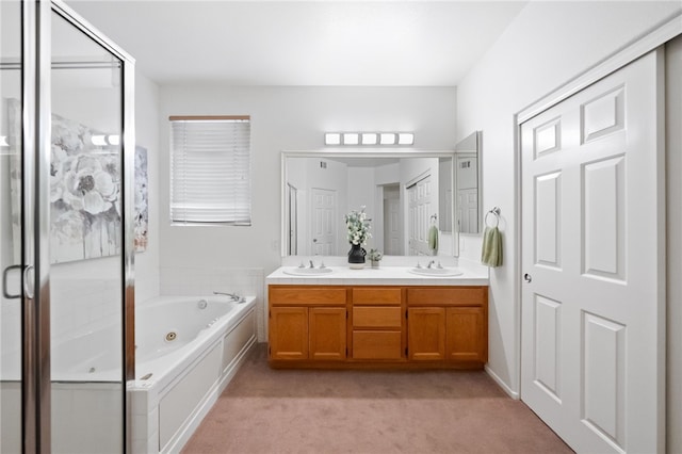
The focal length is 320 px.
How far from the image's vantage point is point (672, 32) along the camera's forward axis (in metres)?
1.18

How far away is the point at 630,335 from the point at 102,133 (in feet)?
8.29

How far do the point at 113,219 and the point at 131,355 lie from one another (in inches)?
25.8

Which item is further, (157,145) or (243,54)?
(157,145)

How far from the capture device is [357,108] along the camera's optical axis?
3.20 m

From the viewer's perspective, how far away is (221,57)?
8.63 ft

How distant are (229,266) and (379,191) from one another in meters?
1.69

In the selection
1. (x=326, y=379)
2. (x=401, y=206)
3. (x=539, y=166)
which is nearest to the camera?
(x=539, y=166)

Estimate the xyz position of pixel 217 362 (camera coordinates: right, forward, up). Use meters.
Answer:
(-0.87, 2.24, -0.96)

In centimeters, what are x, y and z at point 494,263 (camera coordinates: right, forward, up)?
(114, 234, -27)

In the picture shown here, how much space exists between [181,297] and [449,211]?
9.01 ft

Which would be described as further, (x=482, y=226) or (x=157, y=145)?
(x=157, y=145)

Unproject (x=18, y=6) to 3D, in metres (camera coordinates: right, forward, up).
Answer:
(-1.07, 1.06, 0.73)

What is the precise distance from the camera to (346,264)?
321 cm

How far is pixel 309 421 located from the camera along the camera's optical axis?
196 centimetres

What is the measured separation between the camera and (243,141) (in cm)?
322

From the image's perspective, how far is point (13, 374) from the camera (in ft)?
3.57

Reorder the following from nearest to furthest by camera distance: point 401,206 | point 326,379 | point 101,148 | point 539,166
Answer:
point 101,148
point 539,166
point 326,379
point 401,206

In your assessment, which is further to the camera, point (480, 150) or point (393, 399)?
point (480, 150)

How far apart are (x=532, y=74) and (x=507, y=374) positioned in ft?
6.71

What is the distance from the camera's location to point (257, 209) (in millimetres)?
3191

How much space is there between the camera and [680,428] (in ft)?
3.95

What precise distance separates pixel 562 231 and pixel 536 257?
0.28 m
